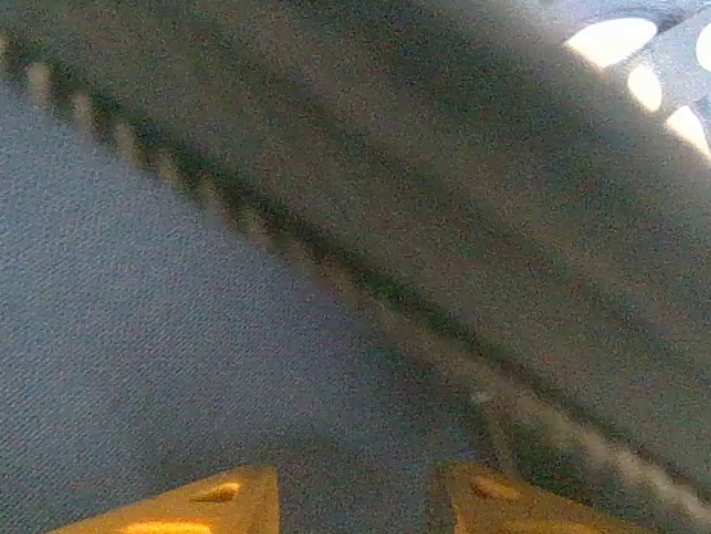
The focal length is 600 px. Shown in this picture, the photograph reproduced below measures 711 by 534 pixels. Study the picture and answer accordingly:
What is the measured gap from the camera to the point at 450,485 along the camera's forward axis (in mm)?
82

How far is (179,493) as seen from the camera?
80 mm

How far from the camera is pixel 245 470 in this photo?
86 mm

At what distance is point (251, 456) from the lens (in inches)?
4.31

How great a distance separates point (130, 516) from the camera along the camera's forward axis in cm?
7.3

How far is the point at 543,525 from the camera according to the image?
7.1 cm

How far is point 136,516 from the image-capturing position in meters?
0.073

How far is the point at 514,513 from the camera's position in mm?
74

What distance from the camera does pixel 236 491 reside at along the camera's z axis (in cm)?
8.0
